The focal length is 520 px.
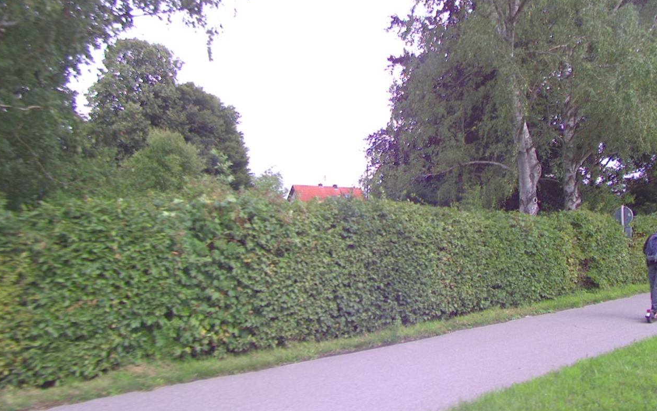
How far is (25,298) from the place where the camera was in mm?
6063

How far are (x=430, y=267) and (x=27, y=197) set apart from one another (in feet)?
25.9

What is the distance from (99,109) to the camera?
49.5 meters

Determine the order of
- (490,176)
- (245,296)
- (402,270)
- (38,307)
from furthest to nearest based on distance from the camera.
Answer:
1. (490,176)
2. (402,270)
3. (245,296)
4. (38,307)

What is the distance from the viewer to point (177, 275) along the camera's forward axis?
7045 millimetres

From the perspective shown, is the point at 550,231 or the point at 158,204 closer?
the point at 158,204

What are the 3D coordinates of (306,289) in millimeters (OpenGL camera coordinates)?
(-340, -1282, -8235)

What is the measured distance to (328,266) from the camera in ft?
27.9

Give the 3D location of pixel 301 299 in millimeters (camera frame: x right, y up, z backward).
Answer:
(-422, -1427, -8125)

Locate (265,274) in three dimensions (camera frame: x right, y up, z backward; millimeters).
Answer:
(-929, -985, -7721)

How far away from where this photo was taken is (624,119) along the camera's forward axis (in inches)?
594

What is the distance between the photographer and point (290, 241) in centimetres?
805

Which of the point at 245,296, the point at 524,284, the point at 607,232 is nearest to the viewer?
the point at 245,296

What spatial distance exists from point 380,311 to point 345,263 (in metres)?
1.12

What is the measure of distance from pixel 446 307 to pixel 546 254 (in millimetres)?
4104

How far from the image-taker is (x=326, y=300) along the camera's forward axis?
27.4ft

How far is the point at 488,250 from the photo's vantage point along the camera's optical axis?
1138 cm

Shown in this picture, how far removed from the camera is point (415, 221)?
9.88 metres

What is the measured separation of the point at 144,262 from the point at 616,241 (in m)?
13.9

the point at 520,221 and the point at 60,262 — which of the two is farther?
the point at 520,221

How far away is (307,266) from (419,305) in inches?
104

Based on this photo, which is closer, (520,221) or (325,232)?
(325,232)

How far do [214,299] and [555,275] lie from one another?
30.6 feet
